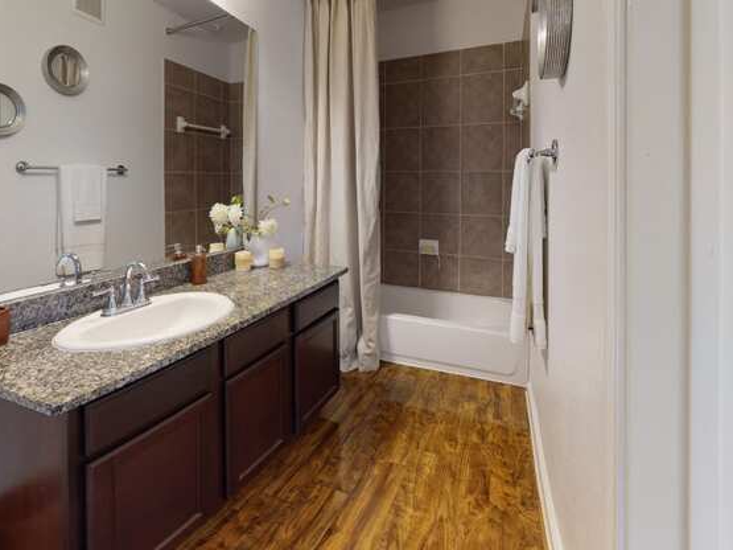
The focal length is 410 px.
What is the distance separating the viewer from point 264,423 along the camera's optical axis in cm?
167

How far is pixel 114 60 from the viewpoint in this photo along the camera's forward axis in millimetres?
1609

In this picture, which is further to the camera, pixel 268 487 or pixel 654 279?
pixel 268 487

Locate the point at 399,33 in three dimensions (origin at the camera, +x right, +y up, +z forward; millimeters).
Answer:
(265, 1941, 3340)

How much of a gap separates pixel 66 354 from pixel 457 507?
146 centimetres

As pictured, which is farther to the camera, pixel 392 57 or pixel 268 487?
pixel 392 57

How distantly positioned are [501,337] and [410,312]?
103cm

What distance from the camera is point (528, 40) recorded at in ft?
8.08

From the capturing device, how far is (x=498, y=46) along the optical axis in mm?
3051

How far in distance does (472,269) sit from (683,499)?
9.71ft

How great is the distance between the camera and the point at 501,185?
10.4 feet

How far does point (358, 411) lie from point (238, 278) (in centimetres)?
101

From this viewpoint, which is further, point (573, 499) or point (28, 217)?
point (28, 217)

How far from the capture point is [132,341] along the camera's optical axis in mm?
1201

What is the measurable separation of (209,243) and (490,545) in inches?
71.9

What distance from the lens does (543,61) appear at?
1.25 metres

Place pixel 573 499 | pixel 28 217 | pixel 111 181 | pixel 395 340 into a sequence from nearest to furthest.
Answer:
1. pixel 573 499
2. pixel 28 217
3. pixel 111 181
4. pixel 395 340

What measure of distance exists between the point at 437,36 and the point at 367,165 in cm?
135

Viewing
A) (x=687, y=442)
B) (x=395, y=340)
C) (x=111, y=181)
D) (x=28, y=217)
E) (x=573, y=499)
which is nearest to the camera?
(x=687, y=442)

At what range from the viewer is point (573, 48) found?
1101 mm

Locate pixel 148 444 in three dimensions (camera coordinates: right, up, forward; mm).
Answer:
(-602, -469, 1137)

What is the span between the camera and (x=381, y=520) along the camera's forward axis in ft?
5.12

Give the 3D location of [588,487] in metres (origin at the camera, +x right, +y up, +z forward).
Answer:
(0.51, -0.48, 0.95)
